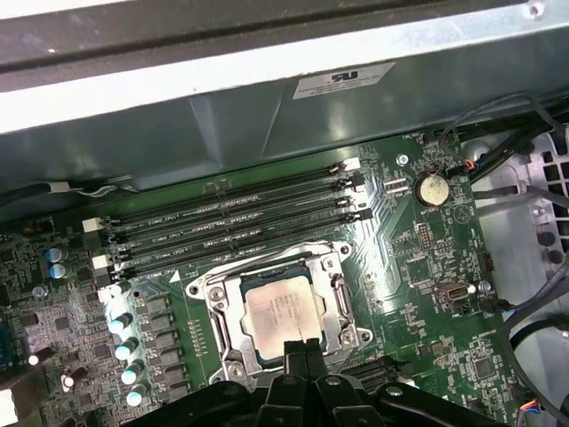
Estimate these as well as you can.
Of the two, the point at (140, 192) and the point at (555, 135), the farther is the point at (555, 135).
The estimated depth of the point at (122, 395) from the camera is 20 centimeters.
The range from the camera to the point at (284, 398) is 10 centimeters.
The 3D distance between the point at (199, 303) and the cpu at pixel (284, 310) comes to 5 centimeters.
In this image, the depth of the cpu at pixel (284, 310) is roughly 21 centimeters.
The range from the camera to the point at (278, 293) is 21 centimeters.
The 3D distance between the point at (83, 318) and the point at (278, 293) comes to 11 centimeters.
